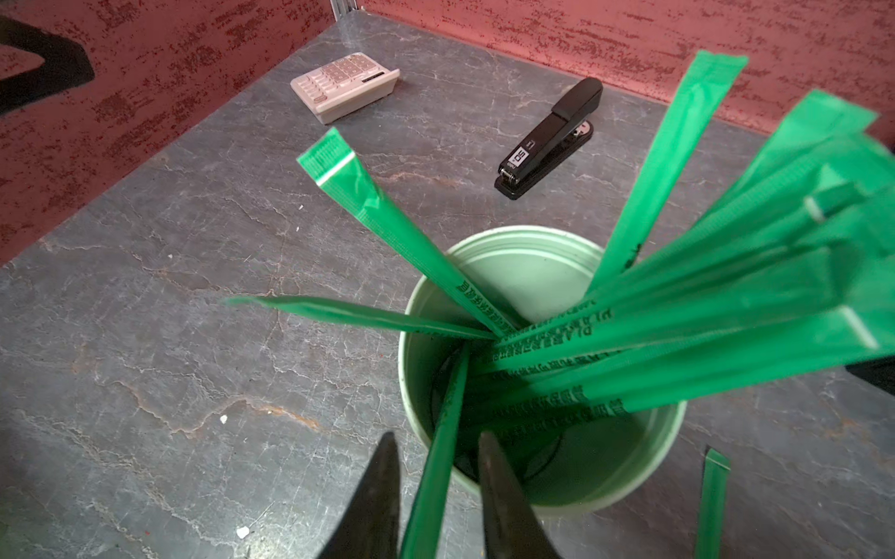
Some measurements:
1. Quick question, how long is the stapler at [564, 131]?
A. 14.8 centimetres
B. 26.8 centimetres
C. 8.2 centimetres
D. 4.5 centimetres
A
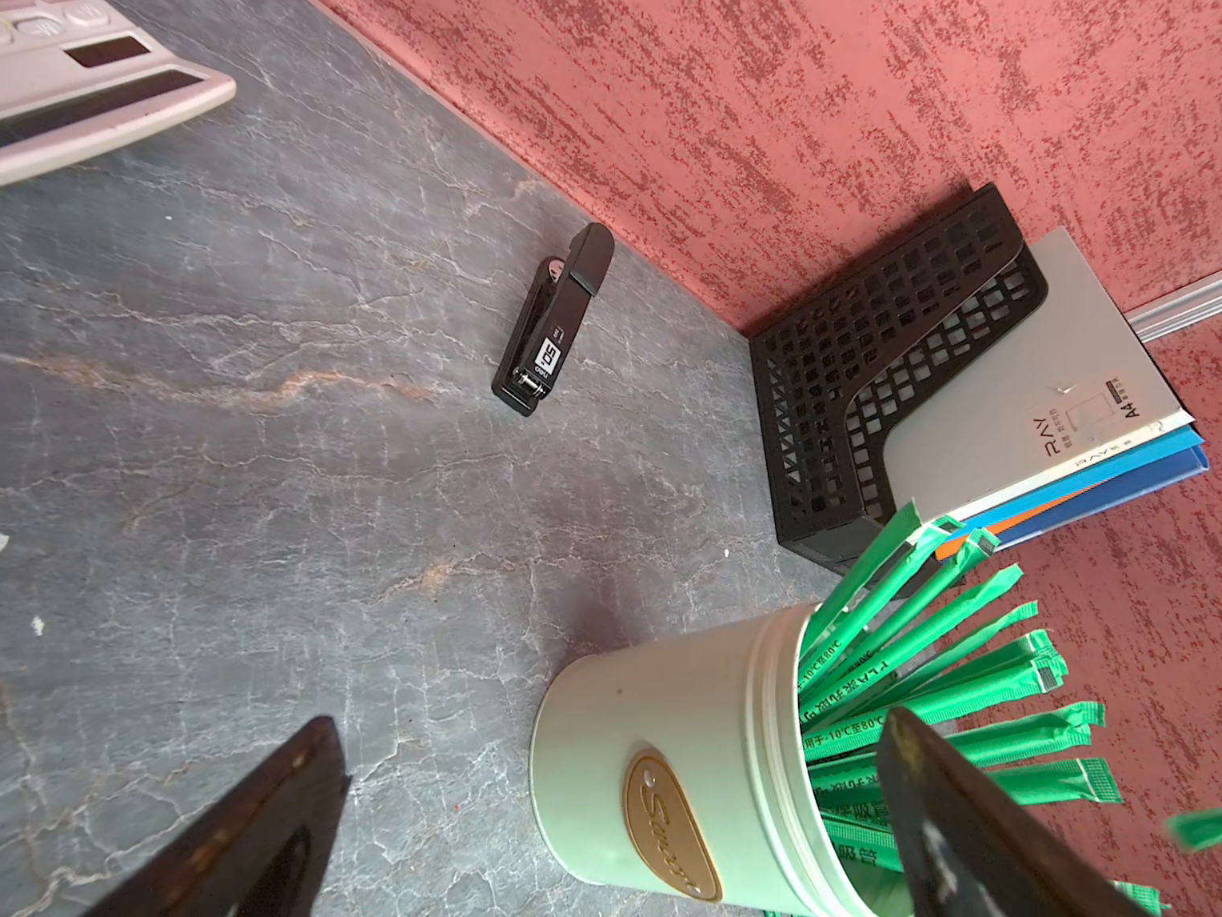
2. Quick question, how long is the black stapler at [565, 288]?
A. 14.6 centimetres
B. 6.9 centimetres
A
